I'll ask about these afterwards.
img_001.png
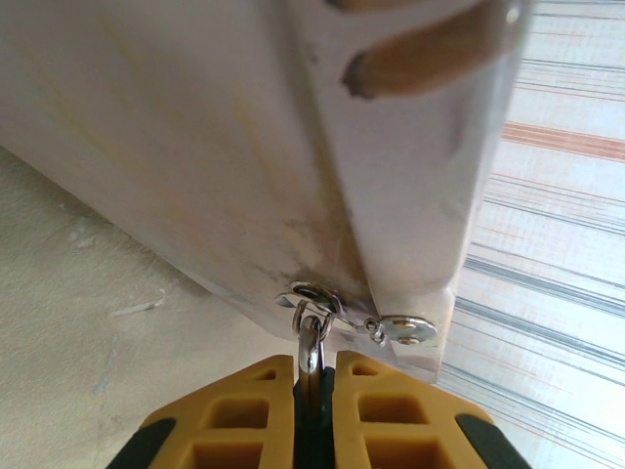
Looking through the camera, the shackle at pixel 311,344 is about 8cm away.
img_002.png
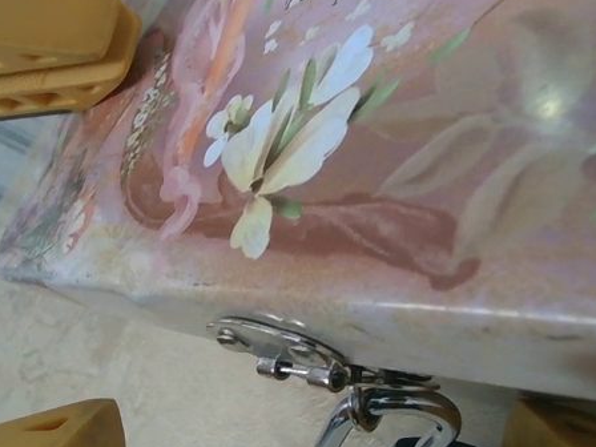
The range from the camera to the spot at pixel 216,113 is 9cm.
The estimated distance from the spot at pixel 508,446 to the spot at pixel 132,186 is 8cm.
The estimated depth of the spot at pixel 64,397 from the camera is 28cm.
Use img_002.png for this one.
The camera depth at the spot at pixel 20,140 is 65cm.
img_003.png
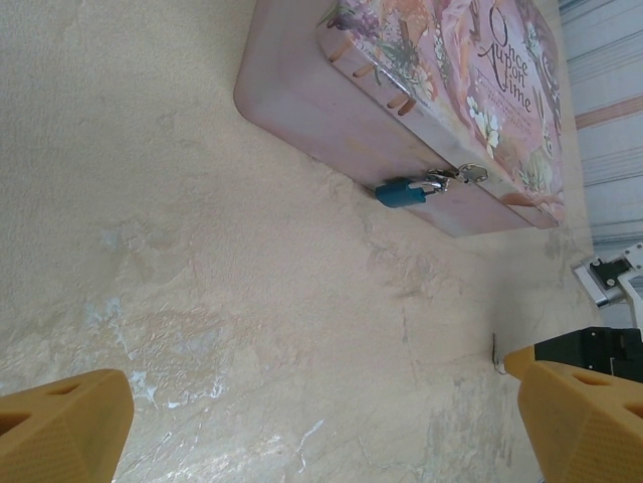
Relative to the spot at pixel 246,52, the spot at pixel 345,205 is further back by 4cm.
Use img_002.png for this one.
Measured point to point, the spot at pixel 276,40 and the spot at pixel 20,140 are 66cm apart.
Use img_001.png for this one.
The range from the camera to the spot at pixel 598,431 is 56cm.
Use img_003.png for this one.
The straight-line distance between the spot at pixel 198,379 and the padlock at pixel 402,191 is 16cm.
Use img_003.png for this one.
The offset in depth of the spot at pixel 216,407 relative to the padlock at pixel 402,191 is -7cm.
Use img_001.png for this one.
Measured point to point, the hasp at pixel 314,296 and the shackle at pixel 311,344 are 1cm apart.
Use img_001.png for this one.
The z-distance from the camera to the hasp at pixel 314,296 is 9cm.
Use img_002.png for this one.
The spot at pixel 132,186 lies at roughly 10cm from the camera.
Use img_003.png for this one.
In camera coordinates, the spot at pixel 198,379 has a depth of 18cm.
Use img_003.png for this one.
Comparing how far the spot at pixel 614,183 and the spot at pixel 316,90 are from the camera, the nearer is the spot at pixel 316,90.
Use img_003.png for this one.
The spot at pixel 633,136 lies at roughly 65cm from the camera.
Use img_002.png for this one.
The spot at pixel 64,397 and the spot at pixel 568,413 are 27cm apart.
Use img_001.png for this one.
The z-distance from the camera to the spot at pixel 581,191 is 58cm.
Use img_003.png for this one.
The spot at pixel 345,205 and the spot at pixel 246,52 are 11cm apart.
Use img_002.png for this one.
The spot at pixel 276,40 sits 8cm from the camera.
